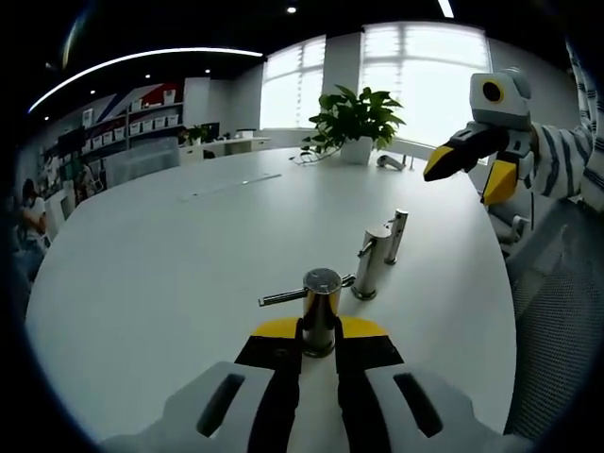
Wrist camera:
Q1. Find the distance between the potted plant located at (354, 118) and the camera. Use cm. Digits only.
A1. 70.4

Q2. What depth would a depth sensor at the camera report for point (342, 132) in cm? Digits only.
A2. 73.5

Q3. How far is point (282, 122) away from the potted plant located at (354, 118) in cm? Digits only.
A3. 326.7

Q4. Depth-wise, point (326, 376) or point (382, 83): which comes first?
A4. point (326, 376)

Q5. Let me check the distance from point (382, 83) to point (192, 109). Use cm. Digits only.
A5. 449.1

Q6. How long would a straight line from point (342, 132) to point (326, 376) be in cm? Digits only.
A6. 80.5

